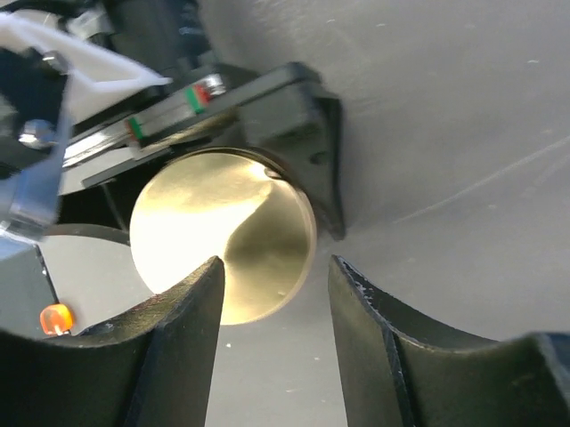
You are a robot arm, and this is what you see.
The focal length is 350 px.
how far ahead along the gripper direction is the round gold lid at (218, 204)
About 23mm.
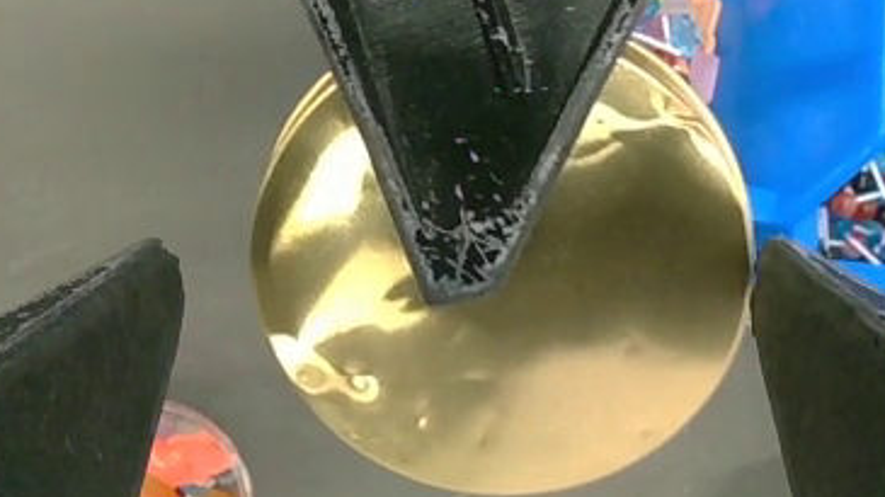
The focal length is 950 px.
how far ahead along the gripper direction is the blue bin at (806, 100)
About 209mm.
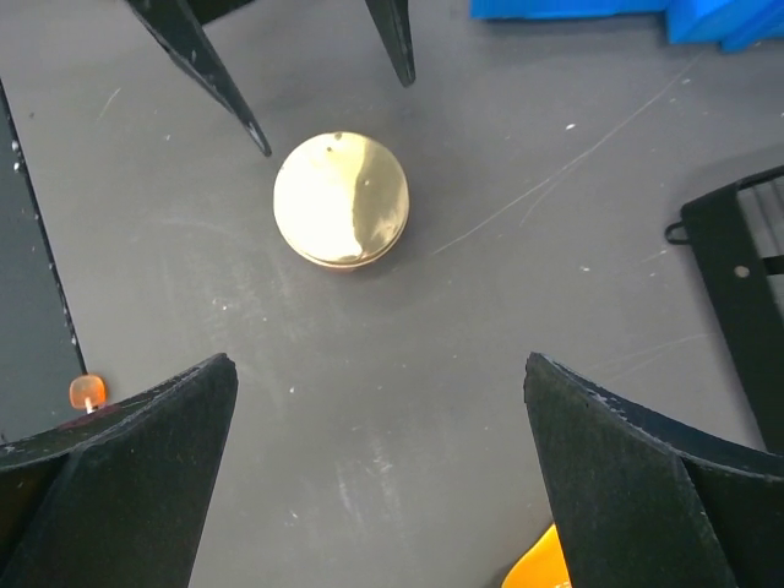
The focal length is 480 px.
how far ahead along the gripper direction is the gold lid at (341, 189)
About 159mm.
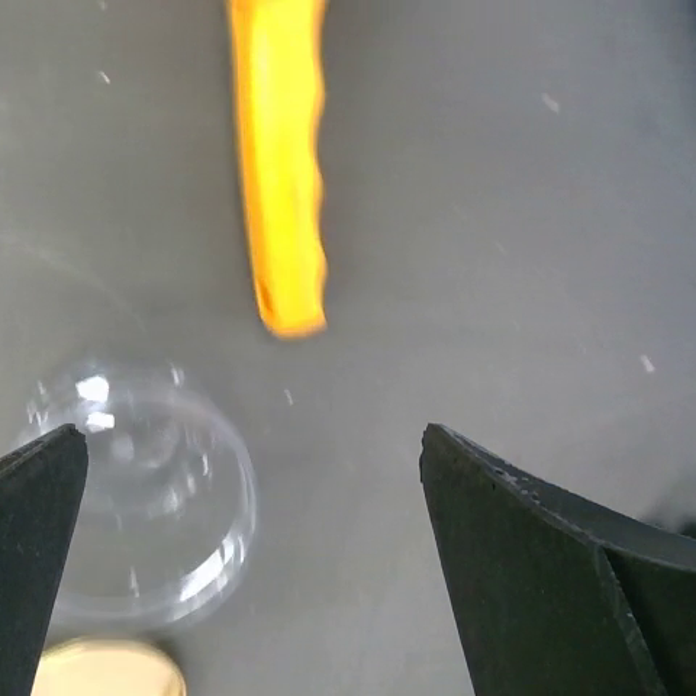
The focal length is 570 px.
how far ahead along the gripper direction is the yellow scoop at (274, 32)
About 95mm.
